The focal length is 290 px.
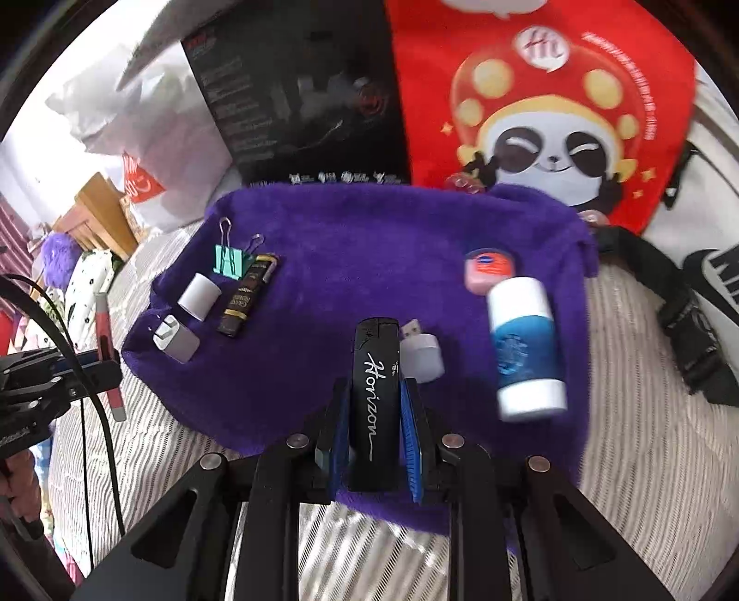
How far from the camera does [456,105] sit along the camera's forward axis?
155mm

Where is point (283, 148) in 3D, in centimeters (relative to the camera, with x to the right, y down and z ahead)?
(-9.5, -17.1, 24.7)

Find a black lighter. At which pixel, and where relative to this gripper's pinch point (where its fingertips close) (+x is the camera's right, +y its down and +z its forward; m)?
(375,398), offset (-0.001, -0.002, -0.015)

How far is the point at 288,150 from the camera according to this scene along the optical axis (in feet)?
0.812

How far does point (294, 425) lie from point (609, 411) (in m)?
0.202

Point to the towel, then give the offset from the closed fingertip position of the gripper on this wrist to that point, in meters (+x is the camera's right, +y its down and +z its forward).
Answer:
(351, 259), offset (-0.019, -0.079, 0.089)

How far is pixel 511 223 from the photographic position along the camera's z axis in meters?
0.183

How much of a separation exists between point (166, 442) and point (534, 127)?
365 millimetres

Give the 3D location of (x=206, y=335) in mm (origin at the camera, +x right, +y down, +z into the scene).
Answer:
(-142, 18, 208)

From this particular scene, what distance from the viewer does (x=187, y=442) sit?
0.166 meters

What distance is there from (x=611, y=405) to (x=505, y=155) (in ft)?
0.621

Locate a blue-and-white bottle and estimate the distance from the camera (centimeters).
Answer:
(524,349), 12.5 centimeters

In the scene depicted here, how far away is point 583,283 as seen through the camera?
139 millimetres

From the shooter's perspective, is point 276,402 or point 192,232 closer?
point 276,402

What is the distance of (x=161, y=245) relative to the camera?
0.320 metres

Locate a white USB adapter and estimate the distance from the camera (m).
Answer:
[423, 354], 0.147 m

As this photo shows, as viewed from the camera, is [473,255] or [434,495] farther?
[473,255]

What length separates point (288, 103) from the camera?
7.80 inches

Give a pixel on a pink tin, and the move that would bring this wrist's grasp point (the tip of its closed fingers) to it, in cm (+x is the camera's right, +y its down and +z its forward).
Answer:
[490, 268], offset (7.3, -6.6, 4.1)

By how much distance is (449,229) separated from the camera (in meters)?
0.205

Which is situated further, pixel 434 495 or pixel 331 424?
pixel 331 424

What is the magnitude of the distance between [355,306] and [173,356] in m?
0.154
